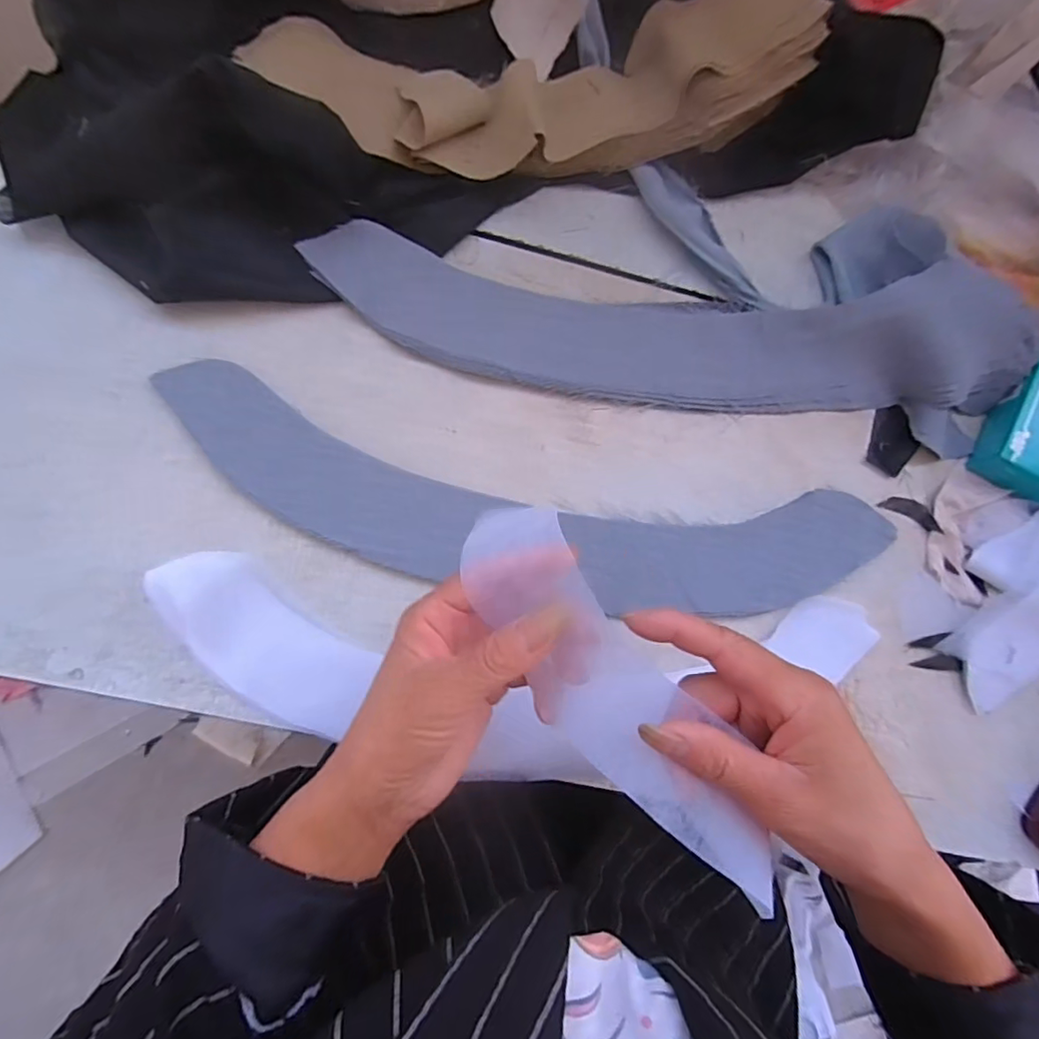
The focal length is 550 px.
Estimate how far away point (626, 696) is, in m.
0.219
